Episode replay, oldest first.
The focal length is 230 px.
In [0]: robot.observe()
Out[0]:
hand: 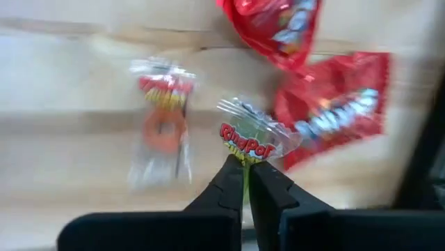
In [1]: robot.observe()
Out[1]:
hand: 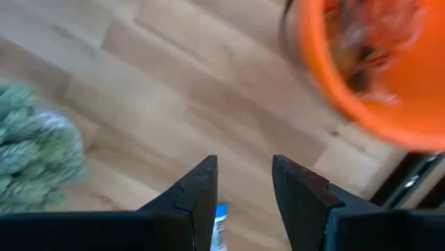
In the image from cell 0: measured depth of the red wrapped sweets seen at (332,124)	15.0 centimetres
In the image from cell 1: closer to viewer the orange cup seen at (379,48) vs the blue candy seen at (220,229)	The orange cup
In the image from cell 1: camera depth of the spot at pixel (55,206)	23.0 centimetres
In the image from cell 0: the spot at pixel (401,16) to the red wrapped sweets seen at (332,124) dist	7.8 centimetres
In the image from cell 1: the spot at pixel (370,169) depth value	27.7 centimetres
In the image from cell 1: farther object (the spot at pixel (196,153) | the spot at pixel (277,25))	The spot at pixel (196,153)
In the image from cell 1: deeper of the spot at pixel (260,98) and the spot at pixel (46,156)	The spot at pixel (260,98)
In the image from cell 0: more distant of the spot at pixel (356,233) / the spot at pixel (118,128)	The spot at pixel (118,128)
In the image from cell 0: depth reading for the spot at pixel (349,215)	3.5 centimetres
